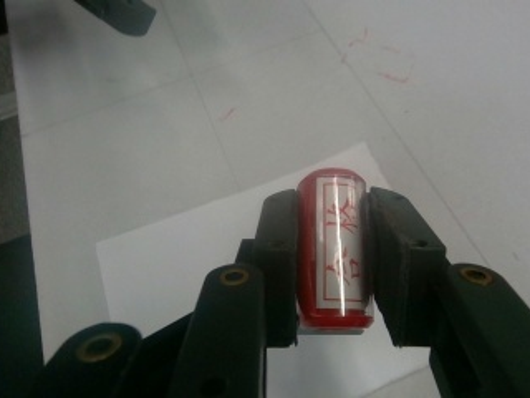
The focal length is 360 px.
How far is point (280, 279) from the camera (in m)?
0.076
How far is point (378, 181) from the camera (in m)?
0.186
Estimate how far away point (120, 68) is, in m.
0.230
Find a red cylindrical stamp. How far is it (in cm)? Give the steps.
Location: (333, 269)
Edges: (335, 169), (335, 329)
Apparent span = 329 - 169 = 160 px
Physical span ≈ 4.1 cm
Depth = focal length · physical span / apparent span = 360 · 4.1 / 160 = 9.2 cm
